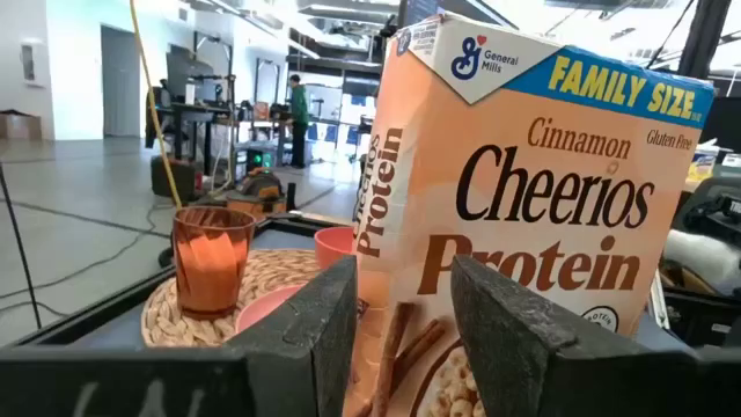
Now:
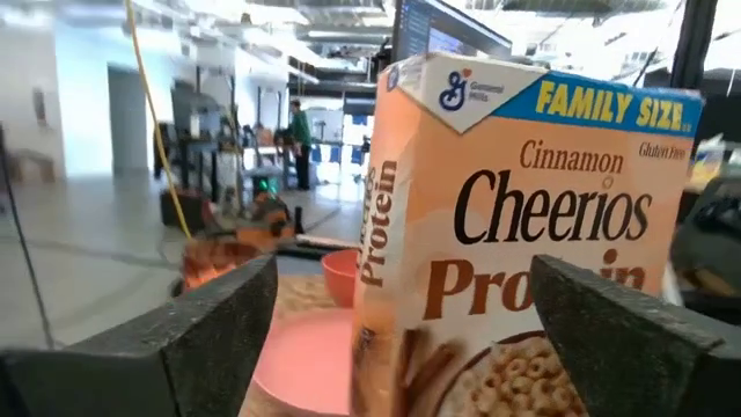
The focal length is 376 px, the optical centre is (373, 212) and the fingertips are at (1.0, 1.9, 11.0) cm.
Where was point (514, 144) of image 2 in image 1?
[523, 120]
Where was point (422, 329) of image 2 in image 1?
[416, 303]
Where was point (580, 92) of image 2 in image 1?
[595, 71]
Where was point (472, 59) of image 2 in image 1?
[488, 26]
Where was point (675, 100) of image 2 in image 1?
[688, 88]
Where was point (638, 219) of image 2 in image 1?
[639, 207]
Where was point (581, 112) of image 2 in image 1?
[594, 93]
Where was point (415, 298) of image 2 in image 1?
[411, 271]
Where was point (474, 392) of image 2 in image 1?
[462, 368]
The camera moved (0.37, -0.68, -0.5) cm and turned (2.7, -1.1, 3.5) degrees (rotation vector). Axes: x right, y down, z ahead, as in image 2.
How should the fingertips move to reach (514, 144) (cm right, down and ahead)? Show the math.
Same point in image 1: (523, 120)
Lens distortion: small
With the camera's turn undone = (523, 120) rotated by (-2.7, 1.1, -3.5) degrees = (524, 129)
Parallax in y = 129 − 144 = -15 px
Pixels from centre = 129 − 212 = -83 px
Depth = (focal length × move down − pixels from centre × move ahead) ÷ parallax = (376 × (-0.68) − (-83) × (-0.5)) ÷ (-15) = (-255.68 − 41.5) ÷ (-15) = -297.18 ÷ (-15) = 19.8 cm
Right of the camera = (x − centre x) × depth ÷ focal length = (514 − 373) × 19.8 ÷ 376 = 7.4 cm
Down from the camera = (y − centre y) × depth ÷ focal length = (144 − 212) × 19.8 ÷ 376 = -3.6 cm
From the fingertips = (right, down, depth) − fingertips = (7.4, -3.6, 19.8) − (1.0, 1.9, 11.0) = (6.4, -5.5, 8.8) cm
Between the fingers? no
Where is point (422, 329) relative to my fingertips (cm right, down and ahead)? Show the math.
Same point in image 1: (416, 303)
Lens distortion: small
With the camera's turn undone = (416, 303) rotated by (-2.7, 1.1, -3.5) degrees = (430, 319)
Parallax in y = 319 − 329 = -10 px
Pixels from centre = 319 − 212 = 107 px
Depth = (focal length × move down − pixels from centre × move ahead) ÷ parallax = (376 × (-0.68) − 107 × (-0.5)) ÷ (-10) = (-255.68 − (-53.5)) ÷ (-10) = -202.18 ÷ (-10) = 20.2 cm
Right of the camera = (x − centre x) × depth ÷ focal length = (422 − 373) × 20.2 ÷ 376 = 2.6 cm
Down from the camera = (y − centre y) × depth ÷ focal length = (329 − 212) × 20.2 ÷ 376 = 6.3 cm
From the fingertips = (right, down, depth) − fingertips = (2.6, 6.3, 20.2) − (1.0, 1.9, 11.0) = (1.6, 4.4, 9.2) cm
Between the fingers? no
